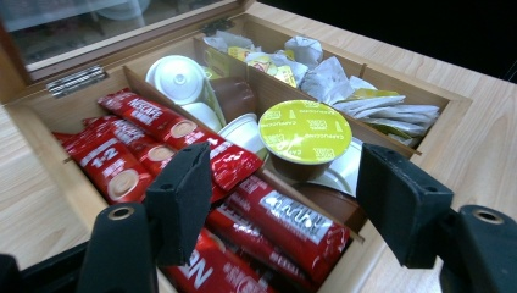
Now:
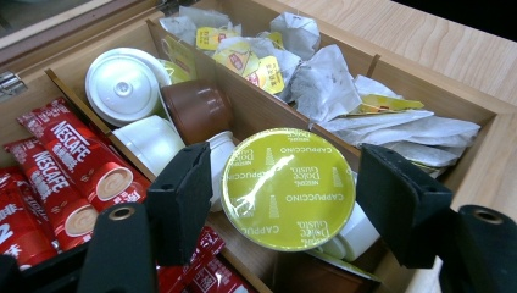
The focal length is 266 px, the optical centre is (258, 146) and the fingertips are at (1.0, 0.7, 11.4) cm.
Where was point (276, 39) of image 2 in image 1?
[289, 54]
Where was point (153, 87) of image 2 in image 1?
[199, 81]
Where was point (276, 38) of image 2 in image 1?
[289, 54]
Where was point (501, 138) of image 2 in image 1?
[453, 113]
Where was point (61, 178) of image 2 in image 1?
[138, 132]
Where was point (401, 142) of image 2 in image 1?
[384, 117]
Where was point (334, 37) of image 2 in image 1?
[333, 52]
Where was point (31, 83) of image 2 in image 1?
[112, 74]
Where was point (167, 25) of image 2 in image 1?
[208, 42]
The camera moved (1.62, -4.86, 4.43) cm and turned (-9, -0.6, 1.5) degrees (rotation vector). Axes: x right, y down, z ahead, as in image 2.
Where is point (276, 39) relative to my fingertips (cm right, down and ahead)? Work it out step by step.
Match in image 1: (289, 54)
Lens distortion: small
Corrected for the turn = (289, 54) rotated by (9, 0.6, -1.5) degrees = (291, 3)
Disparity in y = 3 - 39 = -36 px
Pixels from centre = 3 - 146 = -143 px
Depth = (focal length * move down - pixels from centre * move ahead) / disparity = (266 * (-4.86) - (-143) * 4.43) / (-36) = (-1292.76 - (-633.49)) / (-36) = -659.27 / (-36) = 18.3 cm
Right of the camera = (x - centre x) * depth / focal length = (276 - 258) * 18.3 / 266 = 1.2 cm
Down from the camera = (y - centre y) * depth / focal length = (39 - 146) * 18.3 / 266 = -7.4 cm
From the fingertips = (right, down, depth) - fingertips = (1.2, -7.4, 18.3) - (1.0, 0.7, 11.4) = (0.2, -8.1, 6.9) cm
Between the fingers? no
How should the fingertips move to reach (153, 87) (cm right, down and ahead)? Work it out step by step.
Match in image 1: (199, 81)
Lens distortion: small
Corrected for the turn = (199, 81) rotated by (9, 0.6, -1.5) degrees = (197, 36)
Disparity in y = 36 - 87 = -51 px
Pixels from centre = 36 - 146 = -110 px
Depth = (focal length * move down - pixels from centre * move ahead) / disparity = (266 * (-4.86) - (-110) * 4.43) / (-51) = (-1292.76 - (-487.3)) / (-51) = -805.46 / (-51) = 15.8 cm
Right of the camera = (x - centre x) * depth / focal length = (153 - 258) * 15.8 / 266 = -6.2 cm
Down from the camera = (y - centre y) * depth / focal length = (87 - 146) * 15.8 / 266 = -3.5 cm
From the fingertips = (right, down, depth) - fingertips = (-6.2, -3.5, 15.8) - (1.0, 0.7, 11.4) = (-7.2, -4.2, 4.4) cm
Between the fingers? no
